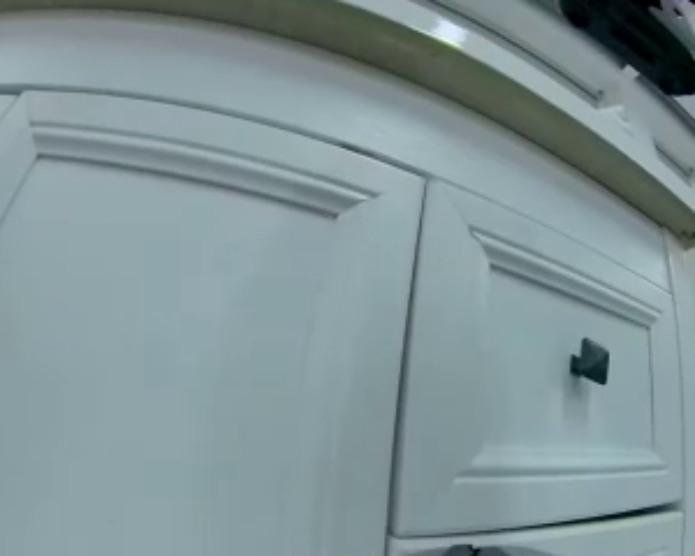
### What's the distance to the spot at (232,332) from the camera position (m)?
Close to 0.180 m.

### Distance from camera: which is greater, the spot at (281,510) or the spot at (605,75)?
The spot at (605,75) is further.

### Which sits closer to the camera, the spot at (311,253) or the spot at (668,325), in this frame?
The spot at (311,253), I think.

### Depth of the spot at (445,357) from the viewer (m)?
Estimated at 0.190 m.

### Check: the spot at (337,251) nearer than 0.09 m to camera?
No

